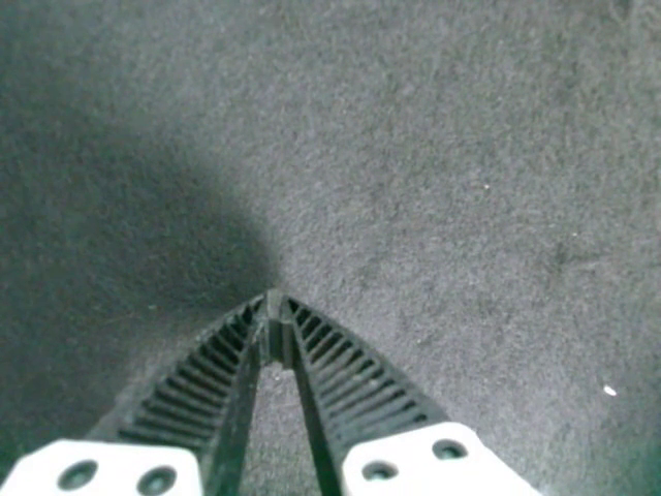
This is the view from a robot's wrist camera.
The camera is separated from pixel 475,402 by 15.7 centimeters.
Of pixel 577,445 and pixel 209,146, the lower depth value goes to pixel 209,146.
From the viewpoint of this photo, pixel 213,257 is 13.9 centimeters away.
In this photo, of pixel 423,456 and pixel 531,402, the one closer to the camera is pixel 423,456.
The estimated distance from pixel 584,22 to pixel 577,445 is 14.3 centimeters.
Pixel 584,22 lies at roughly 15.1 centimeters from the camera.
